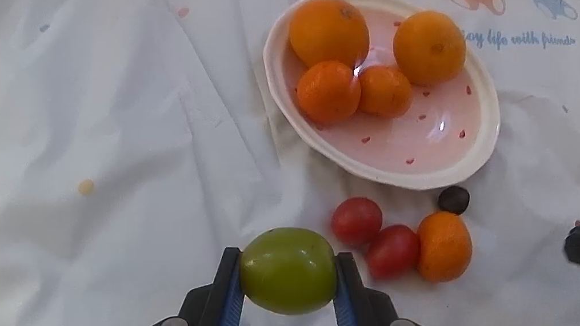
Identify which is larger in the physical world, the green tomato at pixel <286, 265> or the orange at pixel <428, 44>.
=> The orange
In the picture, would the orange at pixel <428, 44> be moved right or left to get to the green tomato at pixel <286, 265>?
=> Left
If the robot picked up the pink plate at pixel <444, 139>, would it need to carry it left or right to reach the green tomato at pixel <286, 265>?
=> Left
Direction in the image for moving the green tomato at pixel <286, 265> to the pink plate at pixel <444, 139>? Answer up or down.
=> Up
